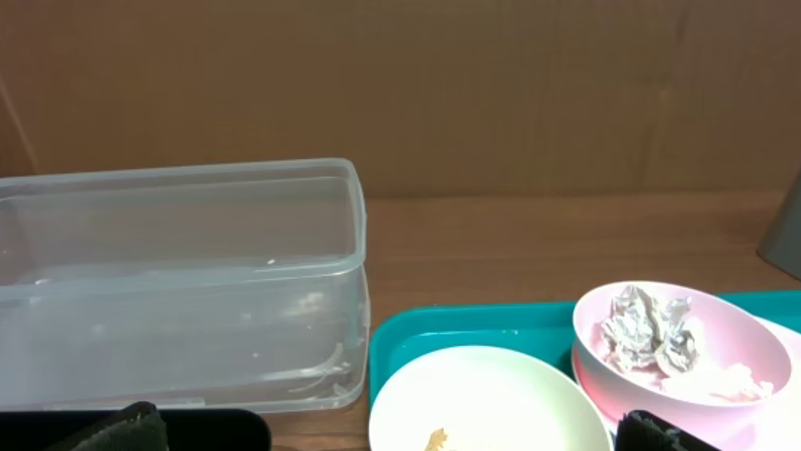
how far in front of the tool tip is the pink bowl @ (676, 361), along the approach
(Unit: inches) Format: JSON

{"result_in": 6.9}

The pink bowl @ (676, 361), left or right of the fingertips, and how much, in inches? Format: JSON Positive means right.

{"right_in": 7.2}

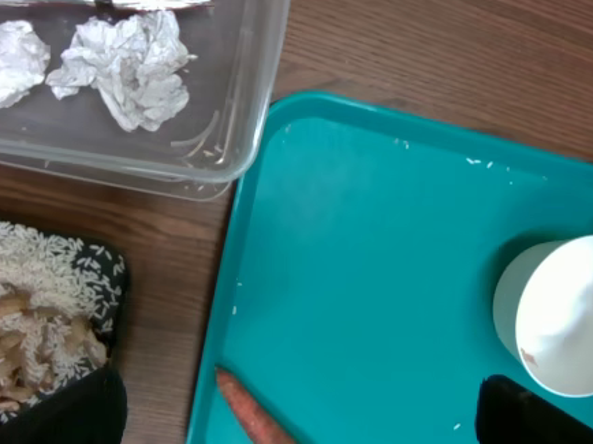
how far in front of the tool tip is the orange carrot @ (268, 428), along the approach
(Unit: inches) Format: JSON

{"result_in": 5.8}

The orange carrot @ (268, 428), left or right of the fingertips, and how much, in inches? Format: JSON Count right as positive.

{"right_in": -0.9}

